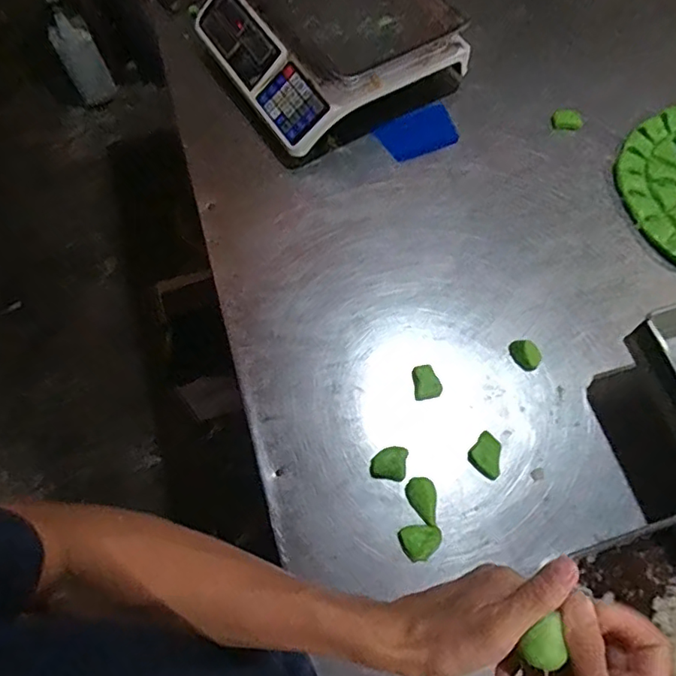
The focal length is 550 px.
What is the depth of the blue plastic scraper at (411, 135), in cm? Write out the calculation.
Edge pixels: (384, 147), (452, 119)
Real size: about 11.6 cm
Apparent size = sqrt((452 - 384)^2 + (147 - 119)^2) = 74 px
Depth = focal length * real size / apparent size = 550 * 11.6 / 74 = 86.2 cm
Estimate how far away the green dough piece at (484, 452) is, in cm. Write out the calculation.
Edge pixels: (486, 431), (487, 478)
Real size: about 5.8 cm
Apparent size = sqrt((487 - 486)^2 + (478 - 431)^2) = 47 px
Depth = focal length * real size / apparent size = 550 * 5.8 / 47 = 67.9 cm
